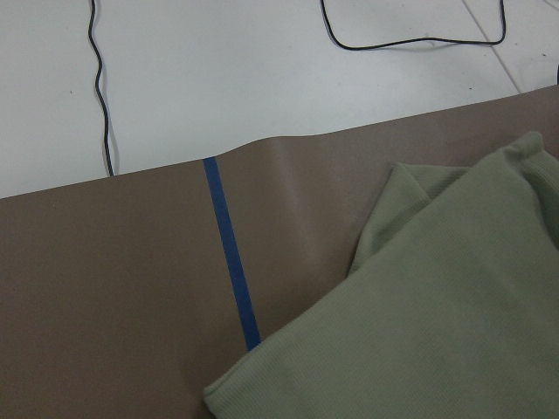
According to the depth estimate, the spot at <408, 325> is 290mm from the camera.
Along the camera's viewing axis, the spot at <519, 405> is 272mm out.
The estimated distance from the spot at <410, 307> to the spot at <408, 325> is 13mm.
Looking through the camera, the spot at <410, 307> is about 295mm away.
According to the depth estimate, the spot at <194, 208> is 316mm from the camera.
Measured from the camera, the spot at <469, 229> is 323mm away.
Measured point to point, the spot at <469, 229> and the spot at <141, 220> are 256mm apart.
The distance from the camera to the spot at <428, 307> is 296mm.
